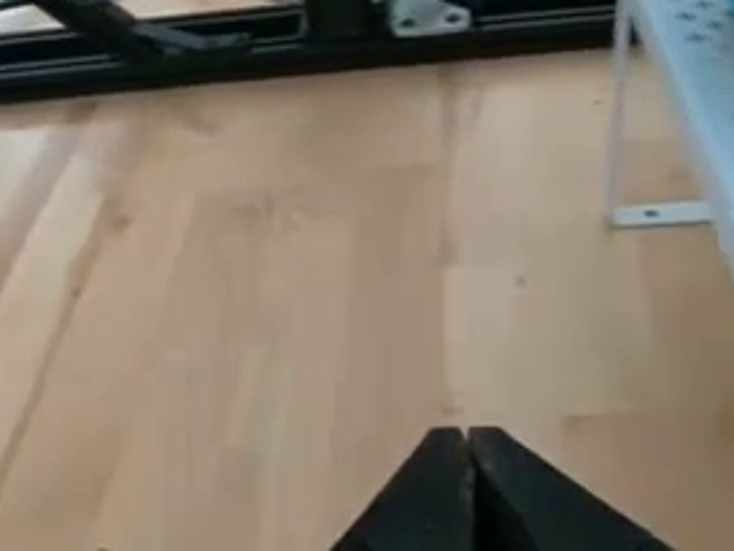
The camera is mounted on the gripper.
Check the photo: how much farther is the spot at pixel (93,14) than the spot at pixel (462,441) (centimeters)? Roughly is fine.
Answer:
49 cm
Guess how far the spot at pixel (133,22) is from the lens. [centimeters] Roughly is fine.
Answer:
61 cm
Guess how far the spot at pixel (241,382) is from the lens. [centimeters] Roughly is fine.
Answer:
40 cm
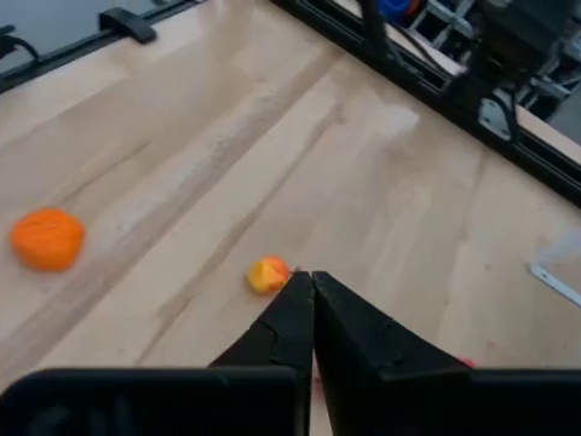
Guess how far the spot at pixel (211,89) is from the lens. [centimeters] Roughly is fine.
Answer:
42 cm
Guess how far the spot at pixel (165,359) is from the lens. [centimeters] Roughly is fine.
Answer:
25 cm
